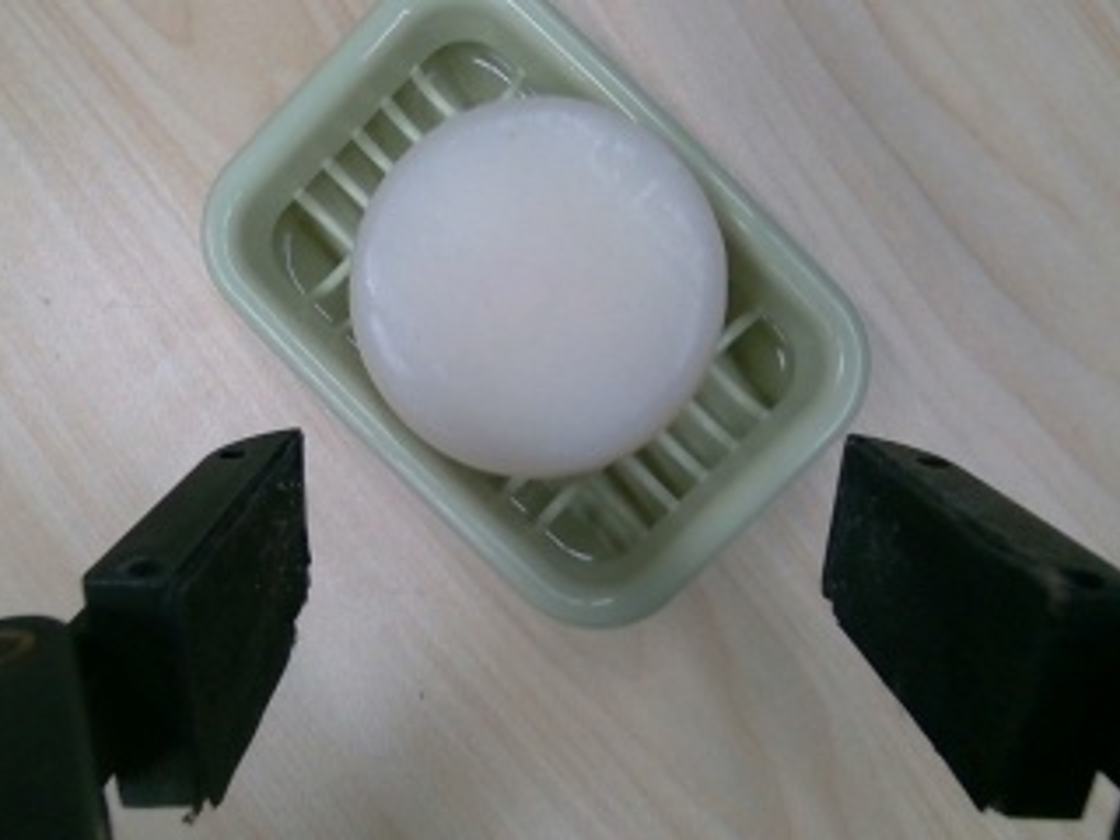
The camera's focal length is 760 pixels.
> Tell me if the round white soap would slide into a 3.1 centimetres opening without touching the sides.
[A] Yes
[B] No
B
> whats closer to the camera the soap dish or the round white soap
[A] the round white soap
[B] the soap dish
A
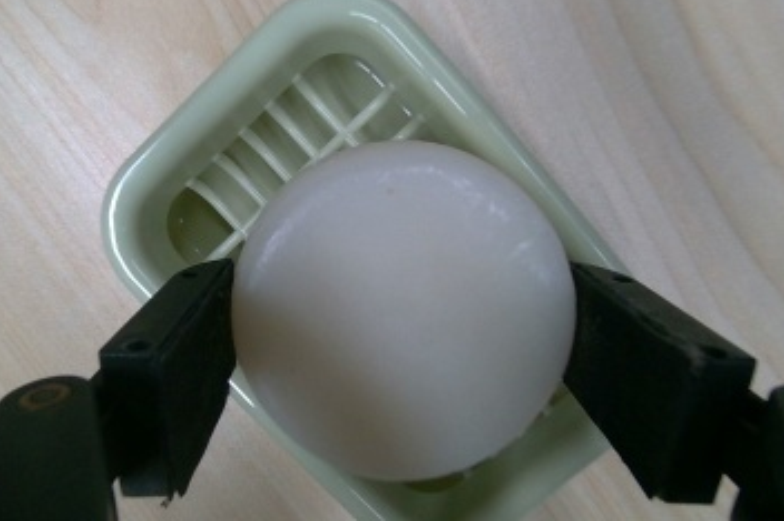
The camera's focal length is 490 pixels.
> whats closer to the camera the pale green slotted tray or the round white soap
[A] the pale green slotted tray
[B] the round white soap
B
